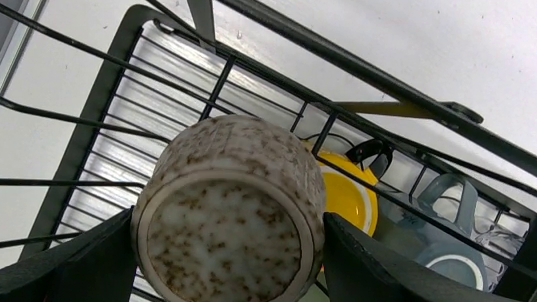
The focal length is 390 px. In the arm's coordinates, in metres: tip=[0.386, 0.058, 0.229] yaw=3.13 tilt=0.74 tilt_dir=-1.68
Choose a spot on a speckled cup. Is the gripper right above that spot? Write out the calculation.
Speckled cup: at (229, 212)
Spot straight below the gripper: (231, 219)
Gap right in the image ~ -0.001 m
Gap up in the image ~ 0.008 m
Image right, in the arm's axes = (cos(yaw), sin(yaw)) = (cos(3.13), sin(3.13)) = (-1.000, 0.012)
Image up, in the arm's axes = (-sin(yaw), cos(yaw)) = (-0.012, -1.000)
Move = gap right * image right + gap up * image up = -0.001 * (-1.000, 0.012) + 0.008 * (-0.012, -1.000) = (0.001, -0.008) m
Goal = tip + move = (0.386, 0.058) + (0.001, -0.008) = (0.387, 0.050) m
Length of the move = sqrt(0.001**2 + (-0.008)**2) = 0.008 m
Lined up (within 0.02 m)? 0.008 < 0.02, so yes
